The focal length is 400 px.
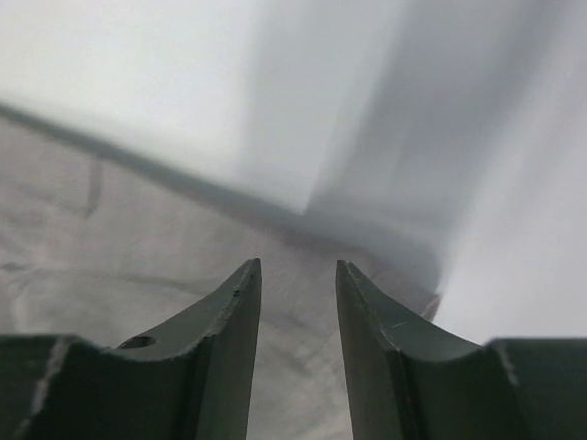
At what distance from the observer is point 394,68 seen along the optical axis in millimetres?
161

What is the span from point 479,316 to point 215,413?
147 mm

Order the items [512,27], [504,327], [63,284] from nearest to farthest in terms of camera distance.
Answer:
1. [512,27]
2. [504,327]
3. [63,284]

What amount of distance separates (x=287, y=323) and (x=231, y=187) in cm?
6.9

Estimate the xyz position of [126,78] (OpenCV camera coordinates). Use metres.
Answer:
(-0.080, -0.068, 0.190)

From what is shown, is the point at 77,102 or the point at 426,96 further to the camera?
the point at 77,102

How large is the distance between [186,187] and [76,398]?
0.16 meters

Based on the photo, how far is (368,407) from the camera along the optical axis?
80 millimetres

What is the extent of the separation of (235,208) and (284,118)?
0.05 metres

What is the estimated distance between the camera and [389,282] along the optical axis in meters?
0.17

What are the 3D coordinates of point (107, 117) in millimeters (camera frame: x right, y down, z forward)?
(-93, -51, 198)

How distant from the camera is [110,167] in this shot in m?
0.20

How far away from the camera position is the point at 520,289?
173 millimetres

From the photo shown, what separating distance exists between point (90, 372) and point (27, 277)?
225 millimetres

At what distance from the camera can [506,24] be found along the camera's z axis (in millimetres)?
148

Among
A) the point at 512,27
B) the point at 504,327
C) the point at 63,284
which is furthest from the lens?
the point at 63,284

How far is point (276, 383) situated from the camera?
0.650 ft

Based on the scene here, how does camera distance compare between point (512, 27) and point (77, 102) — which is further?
point (77, 102)

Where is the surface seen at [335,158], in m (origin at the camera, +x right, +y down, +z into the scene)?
(0.018, -0.028, 0.177)

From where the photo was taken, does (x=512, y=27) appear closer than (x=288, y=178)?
Yes

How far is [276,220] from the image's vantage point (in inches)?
7.07

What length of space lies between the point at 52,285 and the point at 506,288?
0.768 ft

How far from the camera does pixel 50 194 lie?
0.684 feet
